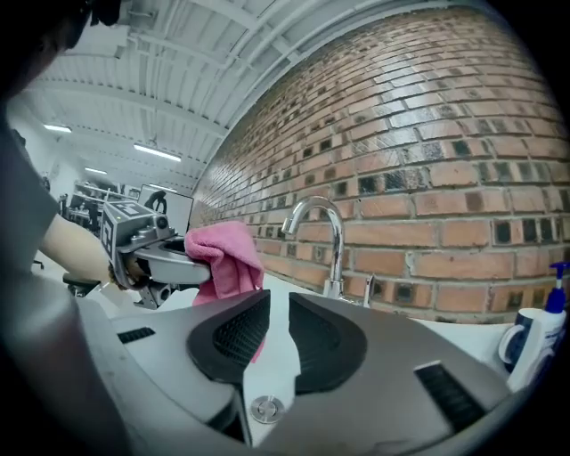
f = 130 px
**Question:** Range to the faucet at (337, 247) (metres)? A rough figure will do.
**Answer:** Maybe 0.26 m.

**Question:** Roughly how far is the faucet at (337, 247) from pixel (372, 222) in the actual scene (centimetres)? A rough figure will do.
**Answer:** ~12 cm

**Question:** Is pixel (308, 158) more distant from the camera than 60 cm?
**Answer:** No.

